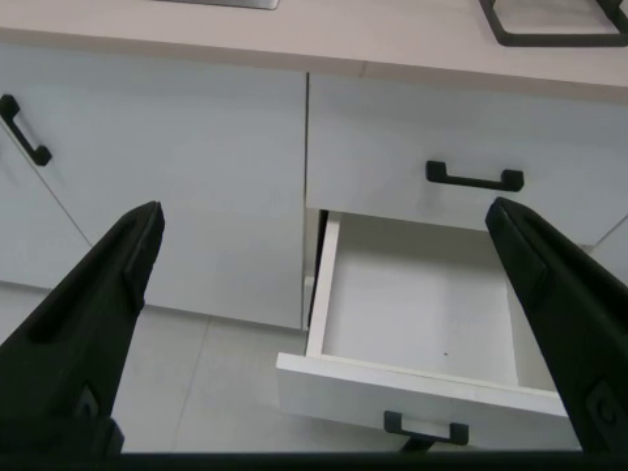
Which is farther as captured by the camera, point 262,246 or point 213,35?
point 262,246

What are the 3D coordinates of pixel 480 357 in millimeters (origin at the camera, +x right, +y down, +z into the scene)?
(237, 175, 609)

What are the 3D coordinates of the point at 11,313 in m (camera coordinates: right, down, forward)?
(-0.704, 0.181, 0.943)

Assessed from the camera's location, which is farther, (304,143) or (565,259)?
(304,143)

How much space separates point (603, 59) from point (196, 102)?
36.8 cm

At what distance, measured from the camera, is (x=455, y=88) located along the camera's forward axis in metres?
0.37

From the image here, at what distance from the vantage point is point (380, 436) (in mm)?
846

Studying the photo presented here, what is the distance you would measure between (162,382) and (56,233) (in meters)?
0.38

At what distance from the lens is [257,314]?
2.660 ft

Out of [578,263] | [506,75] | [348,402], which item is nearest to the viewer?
[578,263]

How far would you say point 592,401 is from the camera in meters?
0.09

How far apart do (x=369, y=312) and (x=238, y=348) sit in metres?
0.40

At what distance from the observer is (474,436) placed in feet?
1.68

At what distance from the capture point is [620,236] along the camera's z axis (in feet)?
1.65

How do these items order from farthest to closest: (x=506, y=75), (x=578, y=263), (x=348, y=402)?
(x=348, y=402), (x=506, y=75), (x=578, y=263)

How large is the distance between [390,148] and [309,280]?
0.30m

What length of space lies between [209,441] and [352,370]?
1.693 ft

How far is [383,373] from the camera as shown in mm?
443

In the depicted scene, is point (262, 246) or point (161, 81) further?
point (262, 246)

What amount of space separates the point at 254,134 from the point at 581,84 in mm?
297

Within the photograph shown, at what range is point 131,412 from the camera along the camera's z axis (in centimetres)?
83.3

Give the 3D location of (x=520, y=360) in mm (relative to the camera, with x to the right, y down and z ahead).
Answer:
(288, 176, 600)

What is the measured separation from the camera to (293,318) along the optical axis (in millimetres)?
798
